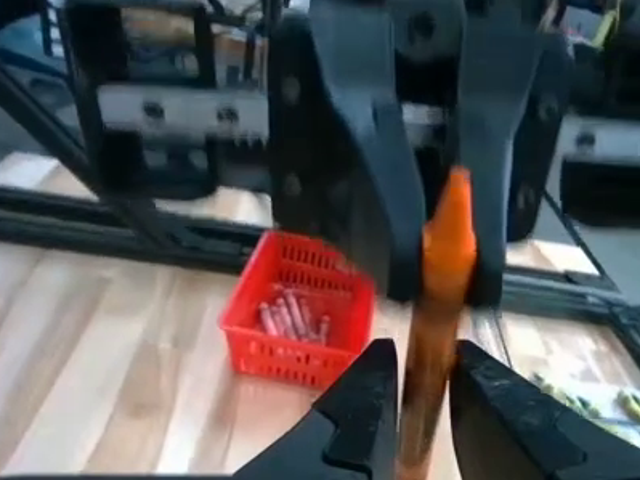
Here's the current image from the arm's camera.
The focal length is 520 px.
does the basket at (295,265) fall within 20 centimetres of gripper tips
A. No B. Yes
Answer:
A.
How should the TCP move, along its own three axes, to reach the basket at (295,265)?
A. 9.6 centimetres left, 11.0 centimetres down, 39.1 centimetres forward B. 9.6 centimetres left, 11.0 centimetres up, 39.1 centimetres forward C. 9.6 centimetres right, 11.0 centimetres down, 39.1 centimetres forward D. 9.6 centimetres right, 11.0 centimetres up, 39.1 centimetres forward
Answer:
A.
